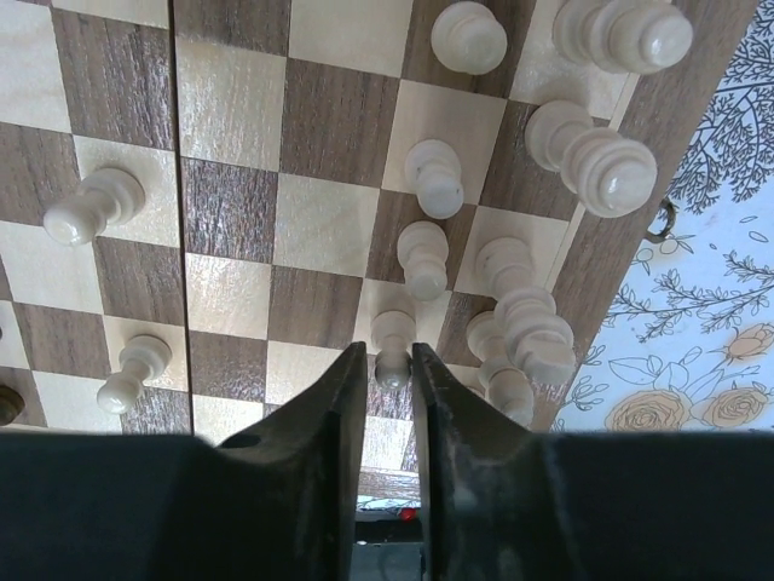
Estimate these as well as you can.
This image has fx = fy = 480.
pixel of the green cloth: No green cloth in this image.
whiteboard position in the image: No whiteboard visible.
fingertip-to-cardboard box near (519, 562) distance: Not visible.
